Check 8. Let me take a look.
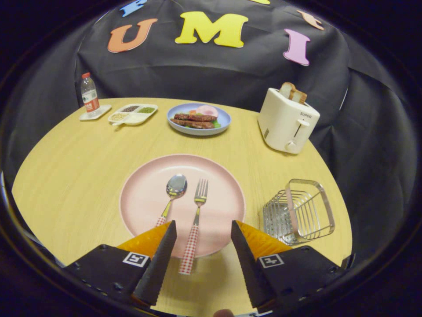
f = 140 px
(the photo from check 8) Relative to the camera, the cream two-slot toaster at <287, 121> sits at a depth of 31.4 cm.
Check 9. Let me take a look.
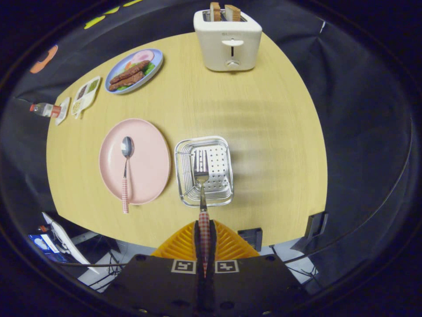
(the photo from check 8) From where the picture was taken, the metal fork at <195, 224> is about 18.4 cm away.
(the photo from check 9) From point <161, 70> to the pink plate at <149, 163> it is 30.1 cm.
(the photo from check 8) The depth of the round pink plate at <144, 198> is 20.6 cm.
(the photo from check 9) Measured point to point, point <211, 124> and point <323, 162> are 29.3 cm apart.
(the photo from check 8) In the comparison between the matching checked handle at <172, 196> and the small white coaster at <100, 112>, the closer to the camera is the matching checked handle.
